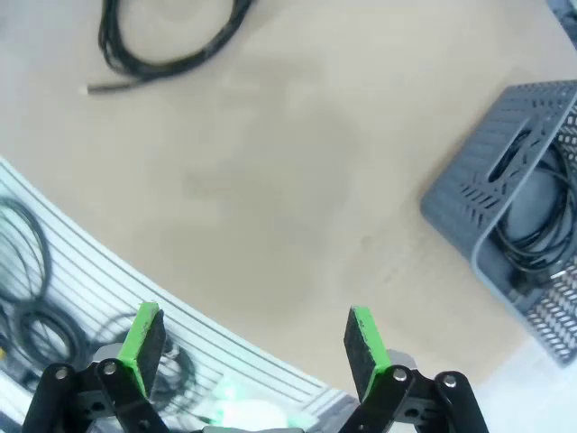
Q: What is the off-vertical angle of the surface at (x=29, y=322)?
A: 87 deg
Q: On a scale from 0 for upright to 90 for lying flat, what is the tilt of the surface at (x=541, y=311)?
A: 4 deg
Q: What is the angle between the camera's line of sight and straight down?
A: 18 deg
